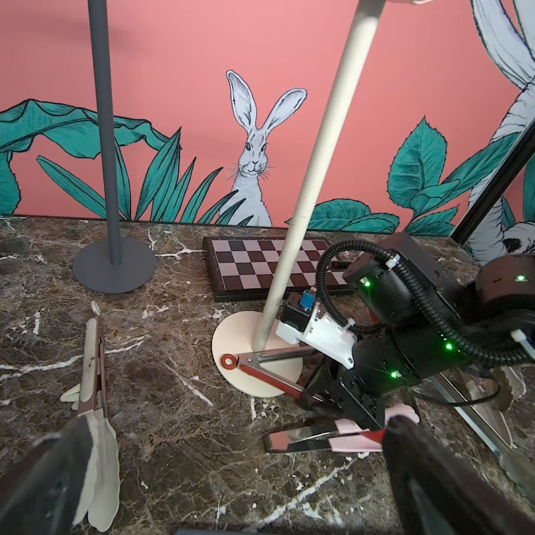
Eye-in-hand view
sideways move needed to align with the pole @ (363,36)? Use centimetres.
10 centimetres to the right
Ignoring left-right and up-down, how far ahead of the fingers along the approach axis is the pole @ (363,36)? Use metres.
0.21 metres
